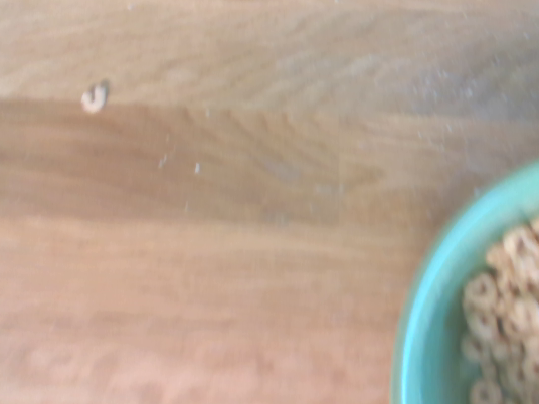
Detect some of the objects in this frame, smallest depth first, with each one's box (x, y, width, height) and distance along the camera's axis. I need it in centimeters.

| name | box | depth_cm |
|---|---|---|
| cereal ring | [466, 311, 33, 32] | 24.3 |
| cereal ring | [486, 244, 26, 27] | 24.3 |
| cereal ring | [461, 333, 29, 31] | 24.5 |
| cereal ring | [464, 273, 34, 38] | 24.5 |

